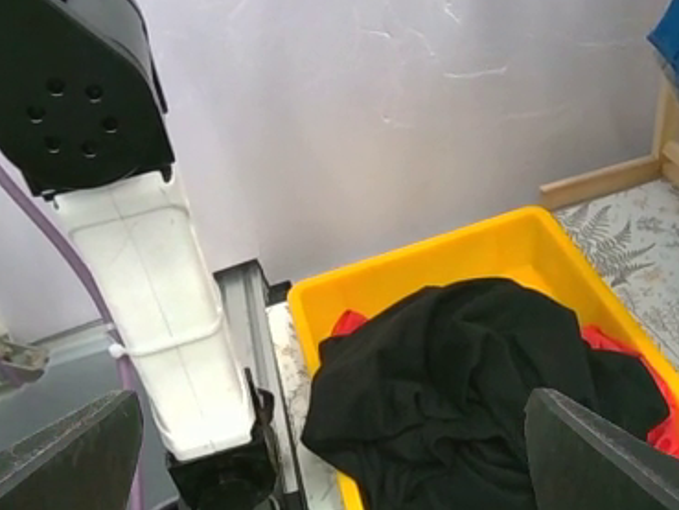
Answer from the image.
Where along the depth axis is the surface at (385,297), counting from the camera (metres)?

0.68 m

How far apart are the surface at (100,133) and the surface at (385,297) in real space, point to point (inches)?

17 in

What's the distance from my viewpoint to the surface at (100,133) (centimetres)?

29 cm

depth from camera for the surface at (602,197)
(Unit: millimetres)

752 mm

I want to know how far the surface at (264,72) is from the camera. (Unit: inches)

26 in

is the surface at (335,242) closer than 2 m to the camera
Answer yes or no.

yes

